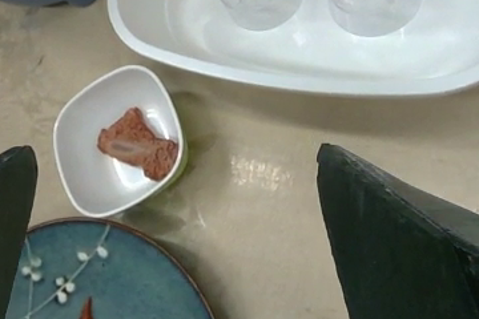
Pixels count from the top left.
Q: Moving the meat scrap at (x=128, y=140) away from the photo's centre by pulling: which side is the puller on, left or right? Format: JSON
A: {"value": "left"}
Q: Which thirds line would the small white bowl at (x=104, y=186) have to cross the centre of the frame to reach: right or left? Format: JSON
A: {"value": "right"}
